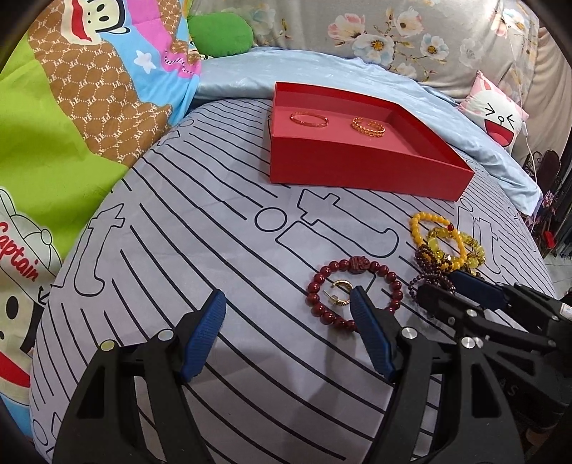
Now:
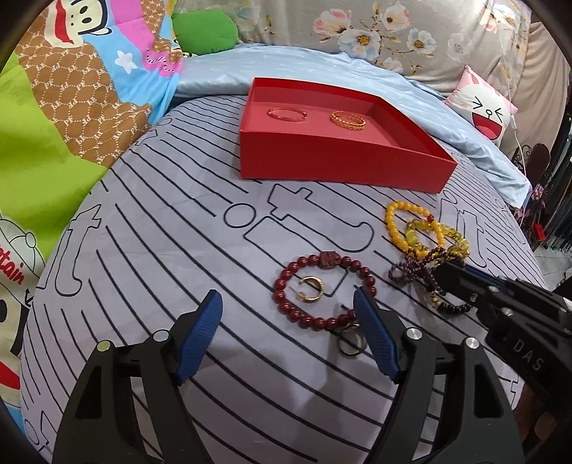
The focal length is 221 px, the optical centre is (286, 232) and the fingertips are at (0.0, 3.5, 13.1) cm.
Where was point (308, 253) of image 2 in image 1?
[339, 258]
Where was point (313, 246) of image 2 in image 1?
[343, 251]
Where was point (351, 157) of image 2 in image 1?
[376, 165]
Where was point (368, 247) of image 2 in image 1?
[393, 252]
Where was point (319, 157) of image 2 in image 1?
[347, 164]
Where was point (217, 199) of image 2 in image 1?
[247, 202]
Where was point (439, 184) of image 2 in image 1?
[456, 192]
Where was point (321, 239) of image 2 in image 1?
[351, 244]
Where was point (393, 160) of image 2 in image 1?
[413, 167]
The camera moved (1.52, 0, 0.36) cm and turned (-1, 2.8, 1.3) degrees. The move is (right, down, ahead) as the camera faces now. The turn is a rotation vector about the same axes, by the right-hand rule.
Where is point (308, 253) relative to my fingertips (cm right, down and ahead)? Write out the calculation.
In image 1: (339, 258)
Lens distortion: small
Without the rotation = (339, 258) rotated by (1, -2.8, -1.3) degrees = (328, 253)
Disparity in x = 328 - 308 = 20 px
Pixels from centre = 328 - 286 = 42 px
Depth = (focal length * move right - pixels from centre * move ahead) / disparity = (221 * 1.52 - 42 * 0.36) / 20 = (335.92 - 15.12) / 20 = 320.8 / 20 = 16.0 cm
Right of the camera = (x - centre x) * depth / focal length = (308 - 286) * 16.0 / 221 = 1.6 cm
Down from the camera = (y - centre y) * depth / focal length = (253 - 232) * 16.0 / 221 = 1.5 cm
From the fingertips = (right, down, depth) - fingertips = (1.6, 1.5, 16.0) - (0.0, 3.5, 13.1) = (1.6, -2.0, 2.9) cm
Between the fingers? no
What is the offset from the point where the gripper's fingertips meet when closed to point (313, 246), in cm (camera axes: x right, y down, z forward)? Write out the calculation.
In image 1: (343, 251)
Lens distortion: small
Without the rotation = (343, 251) rotated by (1, -2.8, -1.3) degrees = (332, 246)
Disparity in x = 332 - 313 = 19 px
Pixels from centre = 332 - 286 = 46 px
Depth = (focal length * move right - pixels from centre * move ahead) / disparity = (221 * 1.52 - 46 * 0.36) / 19 = (335.92 - 16.56) / 19 = 319.36 / 19 = 16.8 cm
Right of the camera = (x - centre x) * depth / focal length = (313 - 286) * 16.8 / 221 = 2.1 cm
Down from the camera = (y - centre y) * depth / focal length = (246 - 232) * 16.8 / 221 = 1.1 cm
From the fingertips = (right, down, depth) - fingertips = (2.1, 1.1, 16.8) - (0.0, 3.5, 13.1) = (2.1, -2.4, 3.7) cm
Between the fingers? no
